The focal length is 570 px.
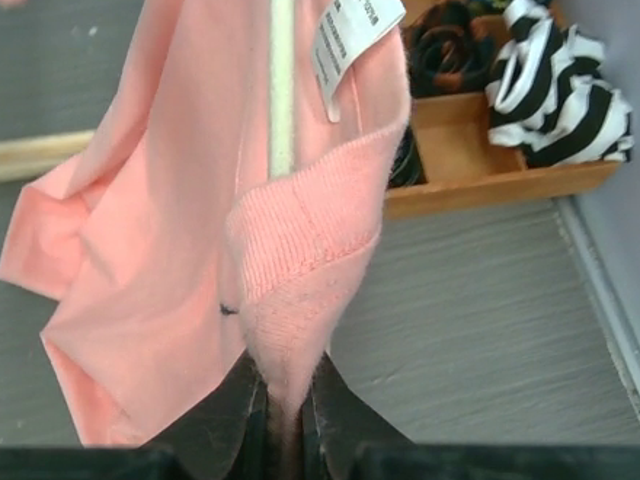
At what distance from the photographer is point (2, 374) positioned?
1.481 feet

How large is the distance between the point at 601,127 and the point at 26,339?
51.2cm

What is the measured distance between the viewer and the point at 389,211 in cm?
51.2

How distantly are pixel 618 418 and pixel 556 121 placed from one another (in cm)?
25.4

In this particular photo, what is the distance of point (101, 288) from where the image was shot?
430mm

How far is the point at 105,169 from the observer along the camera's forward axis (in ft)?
1.461

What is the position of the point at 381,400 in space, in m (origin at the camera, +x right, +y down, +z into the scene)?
(0.051, 0.133, 0.465)

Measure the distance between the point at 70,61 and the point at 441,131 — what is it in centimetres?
37.7

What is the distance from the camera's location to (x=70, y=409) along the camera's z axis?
42.8 cm

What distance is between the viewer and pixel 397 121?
0.132 metres

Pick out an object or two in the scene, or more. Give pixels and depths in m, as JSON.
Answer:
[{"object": "ribbed collar", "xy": [309, 245], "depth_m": 0.111}]

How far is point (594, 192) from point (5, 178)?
0.553m

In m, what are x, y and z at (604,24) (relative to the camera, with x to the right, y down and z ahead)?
(0.255, -0.193, 0.539)

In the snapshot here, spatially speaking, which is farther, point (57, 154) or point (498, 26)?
point (498, 26)

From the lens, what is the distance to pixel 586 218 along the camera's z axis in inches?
21.81

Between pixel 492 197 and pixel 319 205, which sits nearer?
pixel 319 205

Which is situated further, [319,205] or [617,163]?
[617,163]

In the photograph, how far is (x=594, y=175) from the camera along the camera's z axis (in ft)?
1.740
